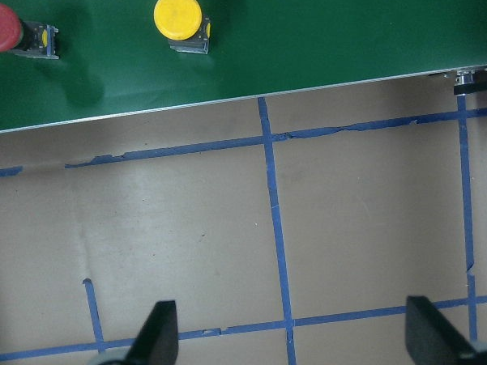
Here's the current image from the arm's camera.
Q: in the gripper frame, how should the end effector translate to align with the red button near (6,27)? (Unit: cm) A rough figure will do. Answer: 22 centimeters to the left, then 16 centimeters up
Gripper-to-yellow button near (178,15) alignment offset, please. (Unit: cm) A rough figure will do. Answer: 8 centimeters to the left, then 17 centimeters up
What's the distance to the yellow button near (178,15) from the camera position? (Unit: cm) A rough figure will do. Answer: 32 centimeters
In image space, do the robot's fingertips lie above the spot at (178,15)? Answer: no
